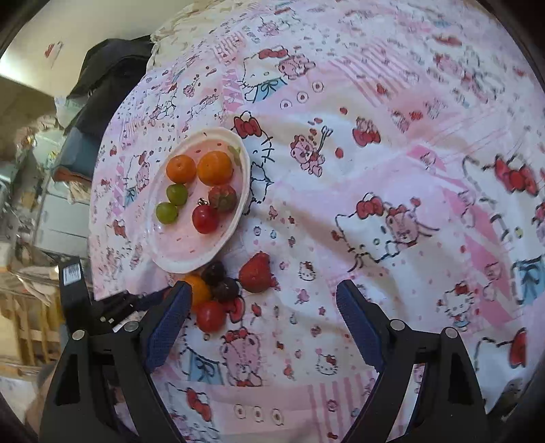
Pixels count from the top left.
- For the plate seen at (178, 249), the stationary target, which direction must the cloth seen at (396, 150) be moved horizontally in the image?
= left
- Is the strawberry seen at (254, 276) a place that the plate seen at (178, 249) reaches by moving closer to the camera or farther from the camera?
= closer
- left or right: which way does the cloth seen at (396, 150) go to reach the strawberry seen at (254, 276)?
= left
- to bring the cloth seen at (396, 150) to the plate seen at (178, 249), closer to camera or farther from camera?
= farther
- Consider the cherry tomato seen at (211, 312). Is the cloth seen at (396, 150) to its right or its left in the image?
= right
- Vertical direction only, in the image: which way is the cloth seen at (396, 150) from the strawberry seen at (254, 276), up or down?
= up
- Considering only the image's vertical axis, to reach the cloth seen at (396, 150), which way does the plate seen at (178, 249) need to move?
= up
